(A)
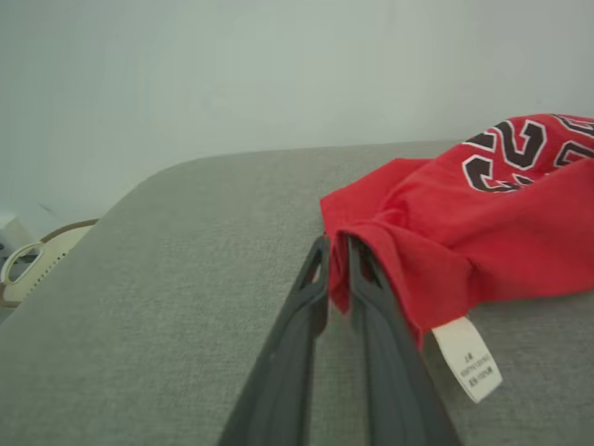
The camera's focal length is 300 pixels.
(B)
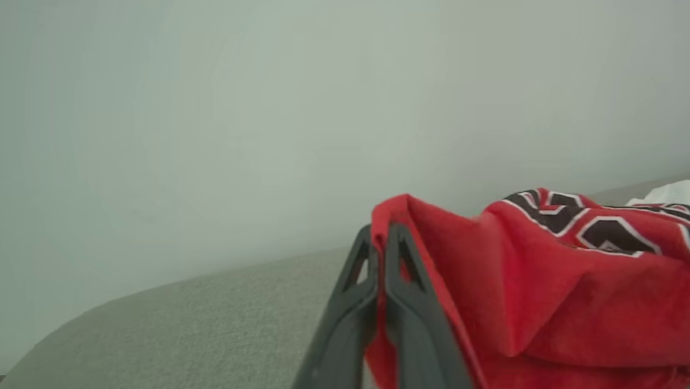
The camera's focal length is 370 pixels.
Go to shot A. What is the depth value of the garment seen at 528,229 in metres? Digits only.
0.137
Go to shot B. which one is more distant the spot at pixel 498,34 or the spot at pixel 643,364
spot at pixel 498,34
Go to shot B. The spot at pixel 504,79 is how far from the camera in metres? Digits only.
0.450
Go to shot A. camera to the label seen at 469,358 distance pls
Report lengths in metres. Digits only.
0.122
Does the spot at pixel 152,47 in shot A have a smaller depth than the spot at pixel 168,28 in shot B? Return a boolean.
false
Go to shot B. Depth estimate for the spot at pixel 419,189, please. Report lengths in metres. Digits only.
0.490
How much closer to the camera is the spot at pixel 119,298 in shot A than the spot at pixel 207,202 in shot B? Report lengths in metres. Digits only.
0.263
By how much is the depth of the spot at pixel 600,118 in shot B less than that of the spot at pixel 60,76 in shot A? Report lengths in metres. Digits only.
0.095
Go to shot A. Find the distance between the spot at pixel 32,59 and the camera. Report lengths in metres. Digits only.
0.551
